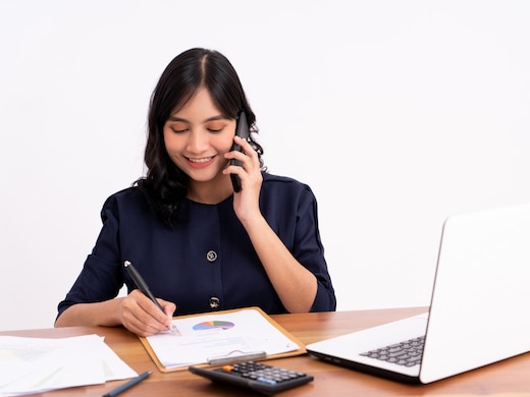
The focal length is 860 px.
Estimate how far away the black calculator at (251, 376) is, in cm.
139.2
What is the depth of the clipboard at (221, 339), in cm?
158.3
